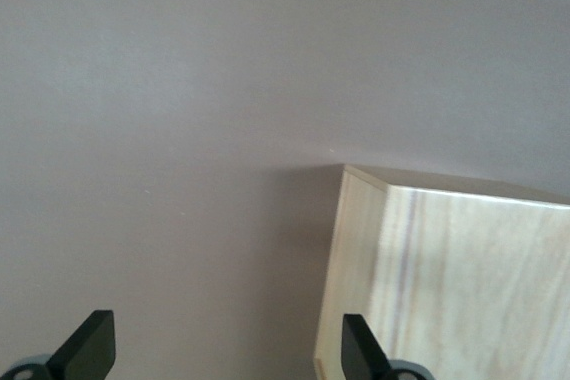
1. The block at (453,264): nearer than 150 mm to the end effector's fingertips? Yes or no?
No
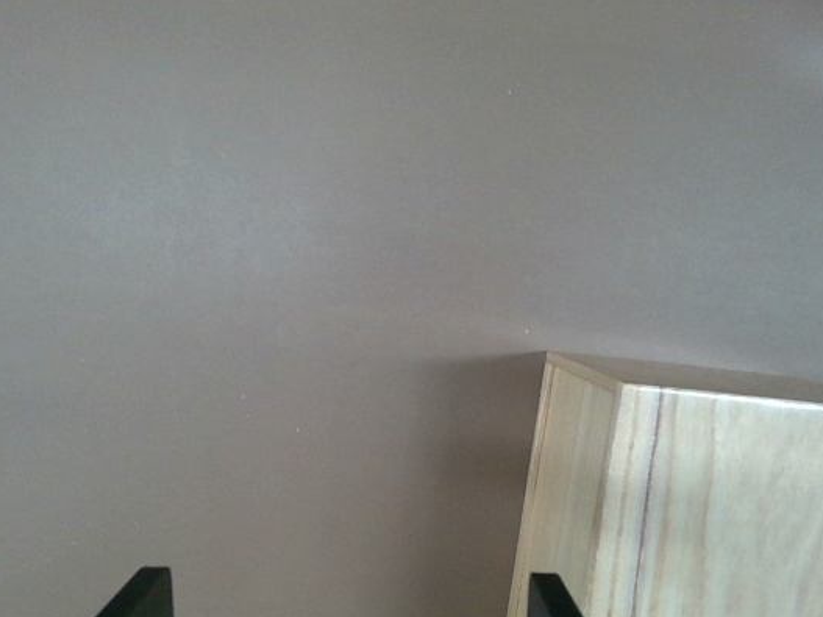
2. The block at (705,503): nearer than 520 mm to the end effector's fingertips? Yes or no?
Yes
